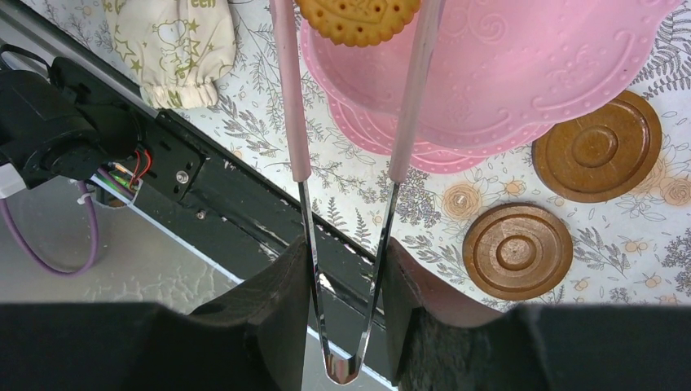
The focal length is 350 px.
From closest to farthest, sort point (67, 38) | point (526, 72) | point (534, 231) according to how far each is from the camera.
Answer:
1. point (526, 72)
2. point (534, 231)
3. point (67, 38)

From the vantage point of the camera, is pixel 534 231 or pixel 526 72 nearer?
pixel 526 72

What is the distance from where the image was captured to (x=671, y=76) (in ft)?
1.04

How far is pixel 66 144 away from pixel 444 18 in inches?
12.20

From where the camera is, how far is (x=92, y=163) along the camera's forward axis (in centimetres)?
32.5

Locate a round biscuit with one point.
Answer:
(359,16)

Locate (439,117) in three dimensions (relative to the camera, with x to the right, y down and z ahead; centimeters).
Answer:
(4.0, -3.6, 15.5)

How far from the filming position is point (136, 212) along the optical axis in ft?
1.43

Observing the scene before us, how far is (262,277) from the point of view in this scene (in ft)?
0.32

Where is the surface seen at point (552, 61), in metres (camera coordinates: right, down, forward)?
(0.083, -0.057, 0.143)

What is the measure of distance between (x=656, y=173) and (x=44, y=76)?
661 millimetres

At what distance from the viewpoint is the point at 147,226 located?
0.44 meters

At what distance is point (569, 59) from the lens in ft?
0.47

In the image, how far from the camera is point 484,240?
0.37 metres

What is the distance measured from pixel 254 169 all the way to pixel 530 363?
1.276 feet

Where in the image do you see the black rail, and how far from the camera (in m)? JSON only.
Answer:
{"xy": [245, 187], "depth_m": 0.406}

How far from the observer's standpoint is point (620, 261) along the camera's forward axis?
0.37 metres

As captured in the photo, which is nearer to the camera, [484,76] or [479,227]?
[484,76]

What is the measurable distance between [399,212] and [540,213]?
14.3 centimetres
